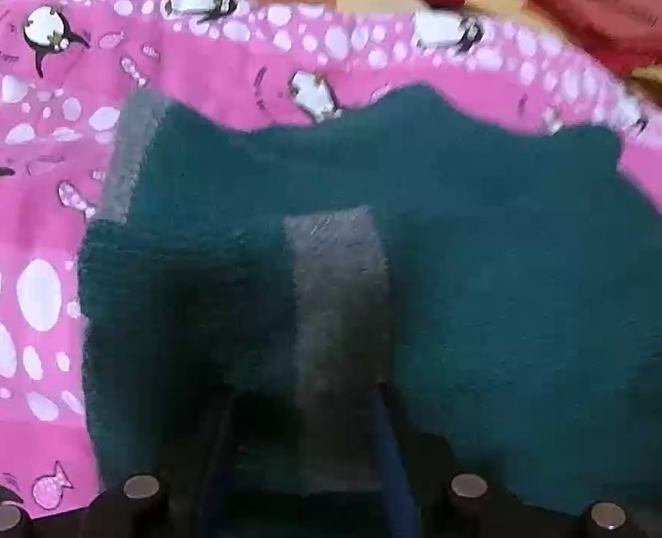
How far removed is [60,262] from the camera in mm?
145

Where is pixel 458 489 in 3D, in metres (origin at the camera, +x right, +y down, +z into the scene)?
(0.023, 0.039, 0.075)

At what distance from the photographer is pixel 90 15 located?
246mm

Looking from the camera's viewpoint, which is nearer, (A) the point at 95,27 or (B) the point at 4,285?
(B) the point at 4,285

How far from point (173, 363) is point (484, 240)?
0.354 ft

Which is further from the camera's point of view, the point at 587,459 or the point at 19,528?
the point at 587,459

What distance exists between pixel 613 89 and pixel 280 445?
381mm

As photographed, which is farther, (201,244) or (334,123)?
(334,123)

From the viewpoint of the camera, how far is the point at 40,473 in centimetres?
13.9

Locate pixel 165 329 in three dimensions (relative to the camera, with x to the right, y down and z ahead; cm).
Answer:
(-4.6, 1.7, 12.4)

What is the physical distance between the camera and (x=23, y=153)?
175mm

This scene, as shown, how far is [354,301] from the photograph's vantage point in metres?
0.137

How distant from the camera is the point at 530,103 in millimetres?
300

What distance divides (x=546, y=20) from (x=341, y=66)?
20.1cm

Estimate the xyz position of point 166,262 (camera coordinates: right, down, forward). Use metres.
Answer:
(-0.047, -0.002, 0.128)

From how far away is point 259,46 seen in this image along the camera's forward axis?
0.948 feet

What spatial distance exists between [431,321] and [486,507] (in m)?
0.074

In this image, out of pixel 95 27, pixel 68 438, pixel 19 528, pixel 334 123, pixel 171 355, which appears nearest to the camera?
pixel 19 528

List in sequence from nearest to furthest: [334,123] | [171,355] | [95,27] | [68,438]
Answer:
[171,355], [68,438], [334,123], [95,27]

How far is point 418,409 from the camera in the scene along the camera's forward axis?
0.436ft

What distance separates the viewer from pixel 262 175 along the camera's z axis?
0.172 meters

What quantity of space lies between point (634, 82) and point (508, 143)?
17.45 inches
